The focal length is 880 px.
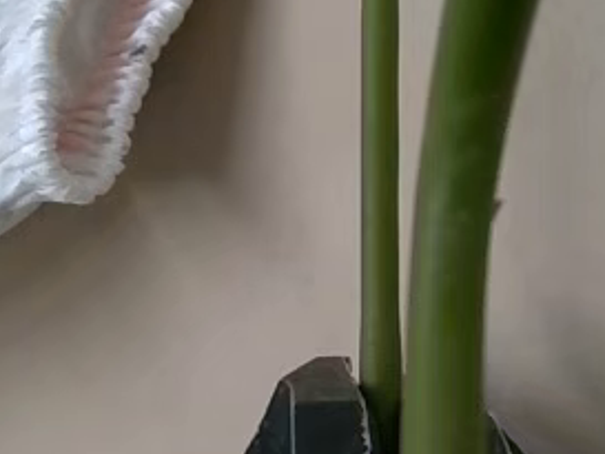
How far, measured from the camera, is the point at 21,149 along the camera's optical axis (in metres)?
0.14

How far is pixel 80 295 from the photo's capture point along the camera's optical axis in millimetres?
176

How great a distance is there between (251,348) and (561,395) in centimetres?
5.3

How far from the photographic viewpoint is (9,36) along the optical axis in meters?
0.16

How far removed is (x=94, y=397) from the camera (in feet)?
0.56

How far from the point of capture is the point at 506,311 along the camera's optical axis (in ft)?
0.37

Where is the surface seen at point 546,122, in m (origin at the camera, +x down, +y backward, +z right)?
(-0.013, -0.112, 0.031)

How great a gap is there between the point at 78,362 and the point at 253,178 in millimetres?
59

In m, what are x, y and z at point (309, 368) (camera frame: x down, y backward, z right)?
(0.016, -0.096, 0.001)

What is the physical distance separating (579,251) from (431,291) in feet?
0.17

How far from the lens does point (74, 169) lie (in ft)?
0.47

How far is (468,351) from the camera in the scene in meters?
0.06

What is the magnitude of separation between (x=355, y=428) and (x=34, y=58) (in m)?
0.10

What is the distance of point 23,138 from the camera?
14.0cm

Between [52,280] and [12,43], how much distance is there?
50 millimetres

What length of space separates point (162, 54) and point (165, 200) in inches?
1.05

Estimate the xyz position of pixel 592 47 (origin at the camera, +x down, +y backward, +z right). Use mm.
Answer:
(-21, -110, 35)

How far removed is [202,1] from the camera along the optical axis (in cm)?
15.8
